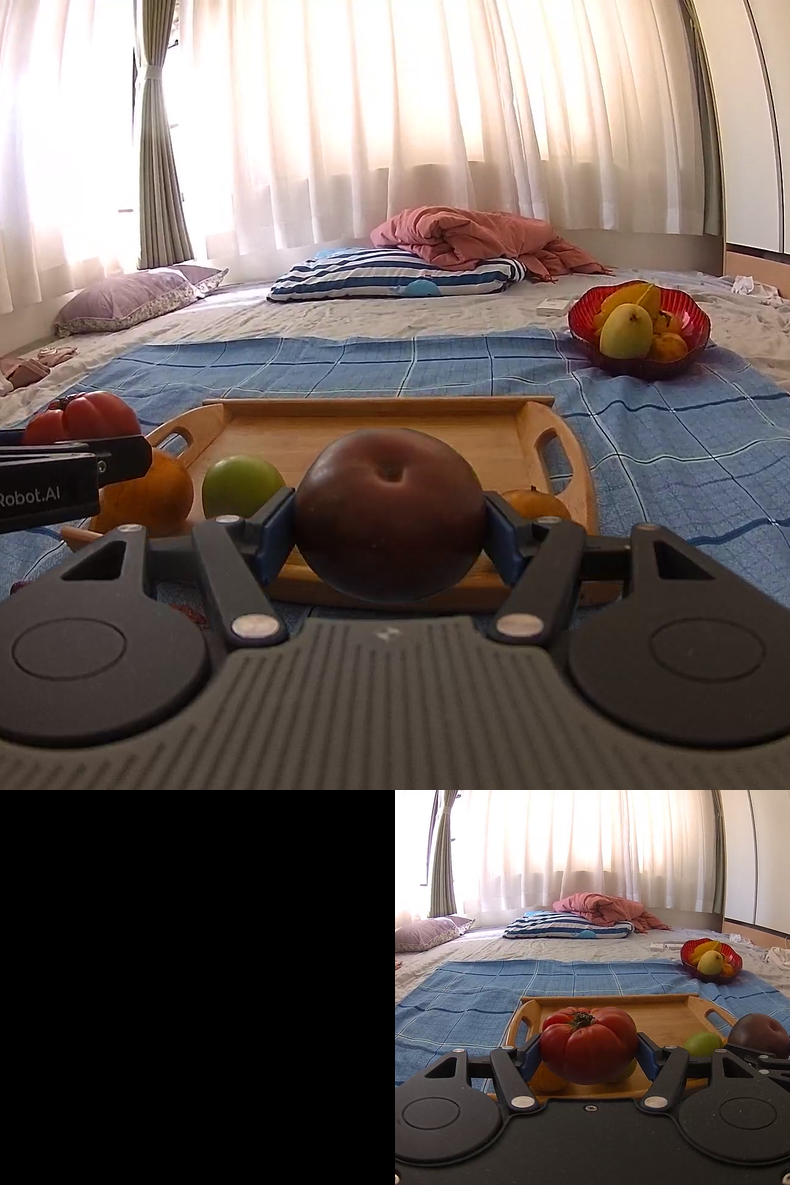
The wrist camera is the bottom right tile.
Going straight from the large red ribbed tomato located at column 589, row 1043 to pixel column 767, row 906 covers 1.6 m.
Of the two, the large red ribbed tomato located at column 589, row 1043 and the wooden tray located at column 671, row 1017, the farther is the wooden tray.
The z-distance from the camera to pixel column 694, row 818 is 1.4 m.
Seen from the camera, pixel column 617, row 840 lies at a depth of 1.4 m.
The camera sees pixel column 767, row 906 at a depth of 1.1 m.
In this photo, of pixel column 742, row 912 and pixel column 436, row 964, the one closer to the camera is pixel column 436, row 964.
